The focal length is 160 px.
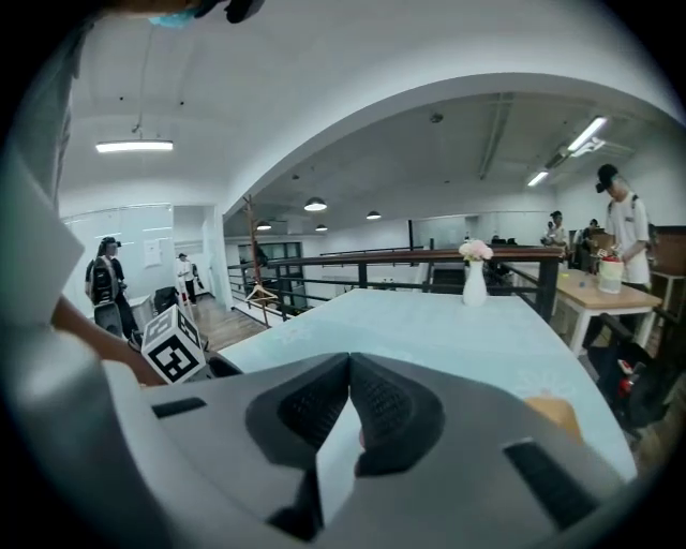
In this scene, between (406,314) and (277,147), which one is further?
(277,147)

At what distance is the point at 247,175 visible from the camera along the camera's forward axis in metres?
2.100

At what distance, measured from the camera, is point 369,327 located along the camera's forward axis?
0.566m

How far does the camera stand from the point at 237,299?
3449mm

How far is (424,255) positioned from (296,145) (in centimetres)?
162.9

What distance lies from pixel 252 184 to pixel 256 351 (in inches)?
95.76

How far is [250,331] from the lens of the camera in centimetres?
208.7

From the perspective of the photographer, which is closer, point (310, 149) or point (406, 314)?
point (406, 314)

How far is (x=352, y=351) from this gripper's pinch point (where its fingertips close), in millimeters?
373

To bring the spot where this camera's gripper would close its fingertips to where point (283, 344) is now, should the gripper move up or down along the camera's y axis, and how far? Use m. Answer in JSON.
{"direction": "down", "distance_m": 0.185}

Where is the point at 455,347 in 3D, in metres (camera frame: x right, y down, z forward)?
(0.293, 0.210, 0.378)

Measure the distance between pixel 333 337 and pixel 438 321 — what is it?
1.270 feet

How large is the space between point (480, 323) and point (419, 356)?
30.2 cm

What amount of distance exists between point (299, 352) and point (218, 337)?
2391 millimetres

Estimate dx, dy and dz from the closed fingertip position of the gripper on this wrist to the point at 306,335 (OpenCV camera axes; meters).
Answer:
(-0.147, 0.171, 0.438)

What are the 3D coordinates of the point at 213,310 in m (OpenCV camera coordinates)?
(-3.127, 0.883, 3.054)

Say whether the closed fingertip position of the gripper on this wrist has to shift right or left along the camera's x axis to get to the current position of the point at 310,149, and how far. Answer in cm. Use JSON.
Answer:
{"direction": "left", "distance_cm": 39.5}

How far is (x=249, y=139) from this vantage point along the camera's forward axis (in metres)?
2.030

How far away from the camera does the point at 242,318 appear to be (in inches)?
100.98

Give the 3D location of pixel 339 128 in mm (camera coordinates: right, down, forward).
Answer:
(-87, -1259, 1137)

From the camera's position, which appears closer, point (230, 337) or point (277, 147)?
point (277, 147)

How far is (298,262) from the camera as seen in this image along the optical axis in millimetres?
1679

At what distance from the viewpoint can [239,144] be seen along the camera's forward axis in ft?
7.373

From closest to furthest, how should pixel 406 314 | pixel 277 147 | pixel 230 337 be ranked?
pixel 406 314 → pixel 277 147 → pixel 230 337

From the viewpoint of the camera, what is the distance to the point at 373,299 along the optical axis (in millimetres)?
874

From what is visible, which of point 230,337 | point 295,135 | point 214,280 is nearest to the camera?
point 295,135

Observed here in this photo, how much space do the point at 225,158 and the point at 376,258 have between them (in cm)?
411.0
